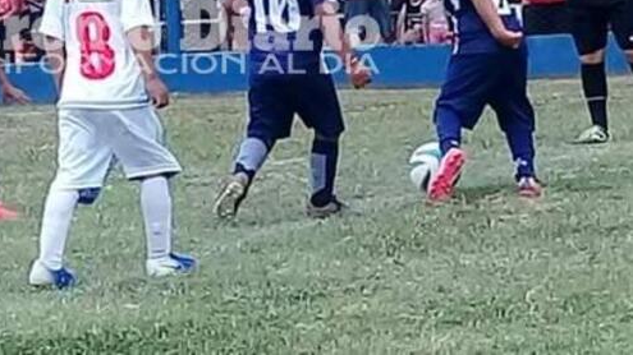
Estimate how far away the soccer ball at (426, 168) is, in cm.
1031.2
